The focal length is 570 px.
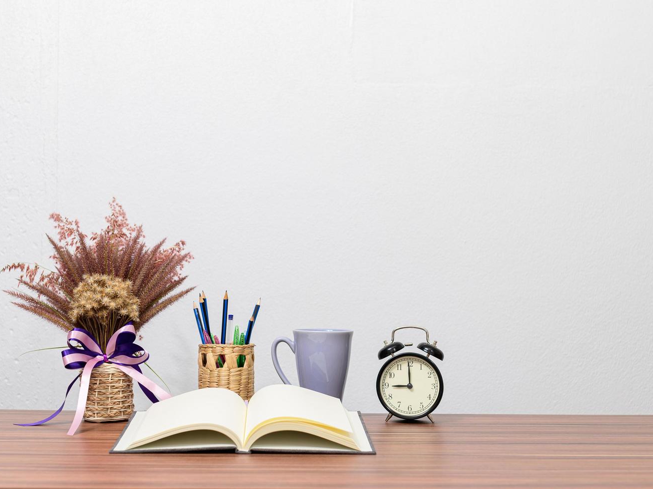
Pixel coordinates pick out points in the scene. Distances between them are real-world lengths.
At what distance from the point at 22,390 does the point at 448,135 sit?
1.05 m

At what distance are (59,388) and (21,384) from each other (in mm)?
81

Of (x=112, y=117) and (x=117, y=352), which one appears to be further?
(x=112, y=117)

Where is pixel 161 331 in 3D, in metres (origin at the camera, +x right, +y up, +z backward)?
(-0.35, -0.18, -1.19)

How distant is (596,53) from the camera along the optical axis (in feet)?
4.07

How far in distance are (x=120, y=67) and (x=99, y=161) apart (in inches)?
8.2

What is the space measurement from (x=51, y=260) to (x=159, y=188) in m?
0.27

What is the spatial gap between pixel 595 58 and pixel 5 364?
4.64 feet

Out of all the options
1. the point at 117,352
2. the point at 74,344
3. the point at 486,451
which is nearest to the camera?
the point at 486,451

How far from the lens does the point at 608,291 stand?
1218 millimetres

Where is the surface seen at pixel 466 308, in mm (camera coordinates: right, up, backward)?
(293, -133, -1202)

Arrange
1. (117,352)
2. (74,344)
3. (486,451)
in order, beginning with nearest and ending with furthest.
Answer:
(486,451) → (117,352) → (74,344)

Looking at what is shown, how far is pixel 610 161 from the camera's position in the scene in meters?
1.24

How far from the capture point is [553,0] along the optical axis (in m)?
1.24

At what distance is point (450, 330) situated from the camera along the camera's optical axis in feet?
3.93

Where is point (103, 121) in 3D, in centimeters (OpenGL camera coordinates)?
(-47, 26, -120)

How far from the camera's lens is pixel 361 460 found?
0.68 m

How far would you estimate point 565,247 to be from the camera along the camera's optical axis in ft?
4.00

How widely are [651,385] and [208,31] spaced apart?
1203mm

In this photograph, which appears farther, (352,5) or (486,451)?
(352,5)

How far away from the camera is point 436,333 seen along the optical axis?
1197 millimetres

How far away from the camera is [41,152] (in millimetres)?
1203
